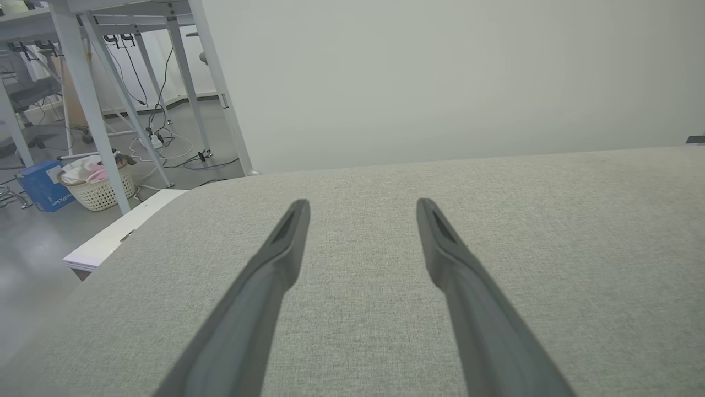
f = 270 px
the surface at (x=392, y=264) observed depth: 26.2 cm
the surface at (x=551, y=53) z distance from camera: 54.7 cm
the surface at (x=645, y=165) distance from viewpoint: 38.8 cm
